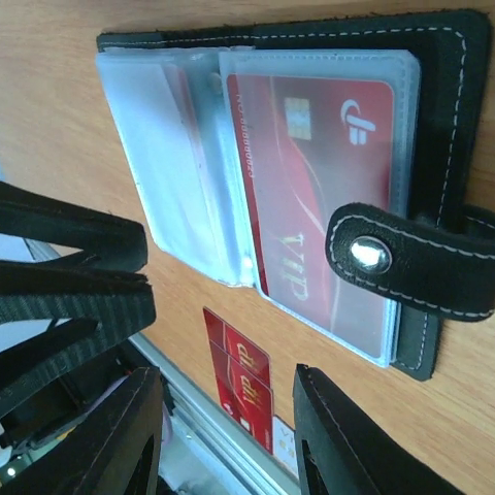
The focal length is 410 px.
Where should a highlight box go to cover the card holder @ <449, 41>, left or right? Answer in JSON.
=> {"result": "right"}
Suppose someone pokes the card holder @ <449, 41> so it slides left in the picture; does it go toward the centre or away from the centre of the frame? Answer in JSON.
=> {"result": "toward the centre"}
